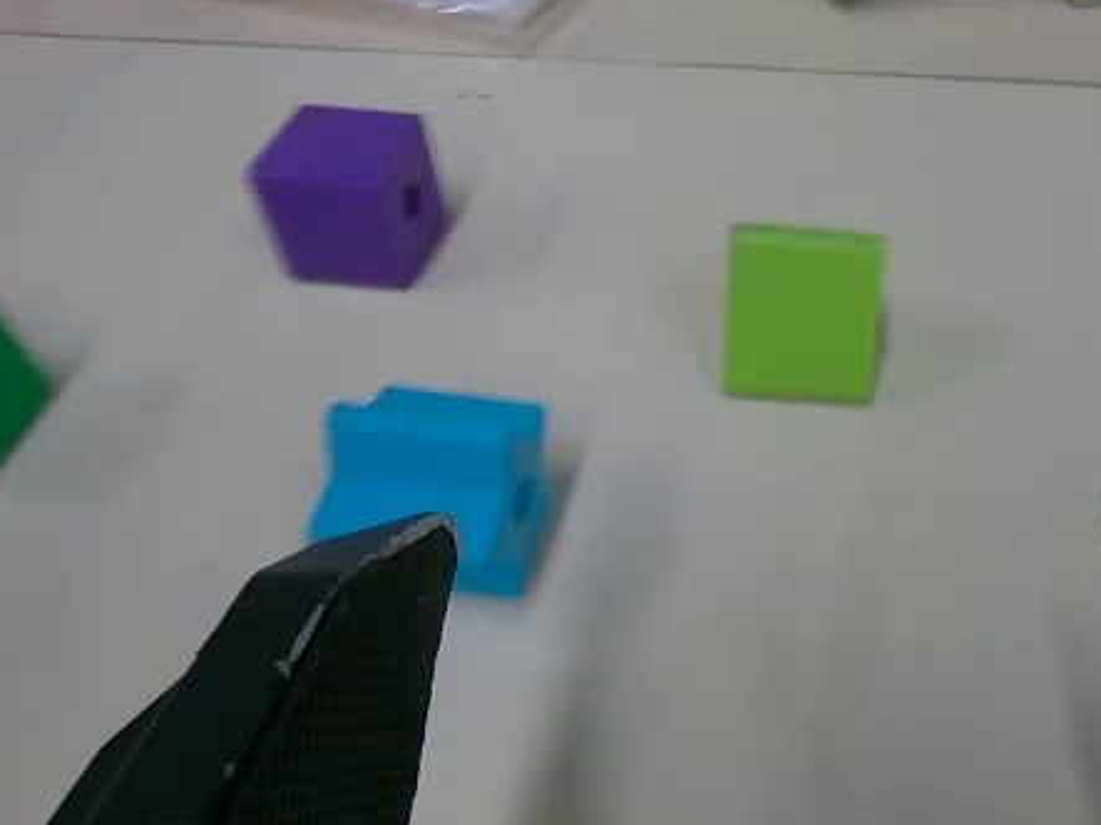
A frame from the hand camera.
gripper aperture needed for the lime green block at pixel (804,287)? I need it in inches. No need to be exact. 1
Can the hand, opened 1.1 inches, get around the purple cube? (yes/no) No.
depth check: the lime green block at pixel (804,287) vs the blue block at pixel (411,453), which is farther lime green block
